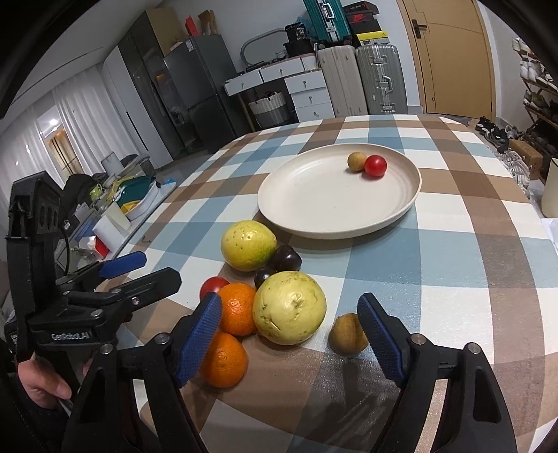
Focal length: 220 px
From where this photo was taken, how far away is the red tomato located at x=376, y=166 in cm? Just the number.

23.5

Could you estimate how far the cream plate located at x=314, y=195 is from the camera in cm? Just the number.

26.0

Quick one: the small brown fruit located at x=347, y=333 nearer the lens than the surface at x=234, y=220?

Yes.

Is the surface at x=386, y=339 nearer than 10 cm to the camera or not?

Yes.

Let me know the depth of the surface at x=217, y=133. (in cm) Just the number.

217.3

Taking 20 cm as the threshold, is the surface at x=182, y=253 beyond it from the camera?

Yes.

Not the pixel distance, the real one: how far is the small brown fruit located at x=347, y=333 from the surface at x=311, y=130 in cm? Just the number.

48.8

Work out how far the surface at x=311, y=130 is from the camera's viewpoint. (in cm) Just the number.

47.7

